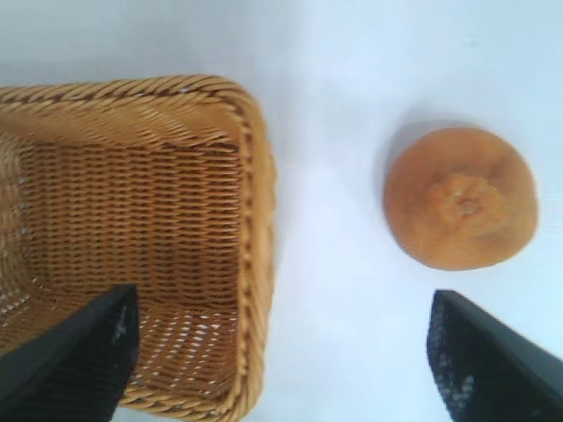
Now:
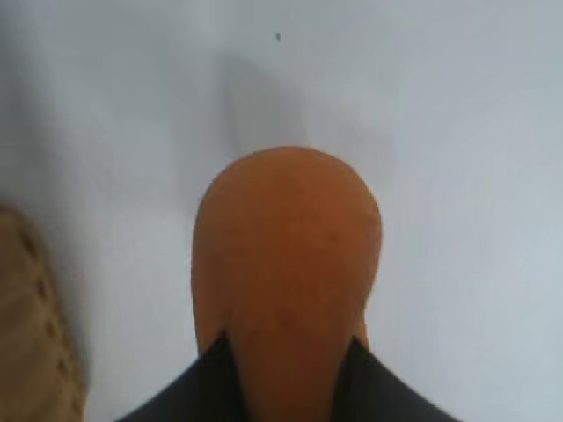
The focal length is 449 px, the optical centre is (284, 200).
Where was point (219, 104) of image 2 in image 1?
[417, 85]
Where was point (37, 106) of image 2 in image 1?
[293, 80]
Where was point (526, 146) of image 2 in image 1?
out of view
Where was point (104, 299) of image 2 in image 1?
[308, 215]
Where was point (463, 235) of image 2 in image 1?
out of view
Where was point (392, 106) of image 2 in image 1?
[542, 94]
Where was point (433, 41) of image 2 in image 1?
out of view
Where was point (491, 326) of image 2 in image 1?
out of view
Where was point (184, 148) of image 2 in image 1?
[386, 113]
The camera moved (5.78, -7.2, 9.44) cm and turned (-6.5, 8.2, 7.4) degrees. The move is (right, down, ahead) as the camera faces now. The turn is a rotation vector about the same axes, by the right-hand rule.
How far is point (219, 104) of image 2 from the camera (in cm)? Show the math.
Same point in image 1: (417, 85)
Lens distortion: small
Corrected for the turn = (417, 85) rotated by (6.5, -8.2, -7.4) degrees = (334, 21)
Shift in x = 334 - 219 = 115 px
Pixels from centre = 334 - 284 = 50 px
Depth = (focal length × move right - pixels from centre × move ahead) / shift = (449 × 5.78 - 50 × 9.44) / 115 = (2595.22 - 472) / 115 = 2123.22 / 115 = 18.5 cm
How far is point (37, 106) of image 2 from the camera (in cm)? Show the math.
Same point in image 1: (293, 80)
Lens distortion: small
Corrected for the turn = (293, 80) rotated by (6.5, -8.2, -7.4) degrees = (208, 26)
Shift in x = 208 - 37 = 171 px
Pixels from centre = 208 - 284 = -76 px
Depth = (focal length × move right - pixels from centre × move ahead) / shift = (449 × 5.78 - (-76) × 9.44) / 171 = (2595.22 - (-717.44)) / 171 = 3312.66 / 171 = 19.4 cm
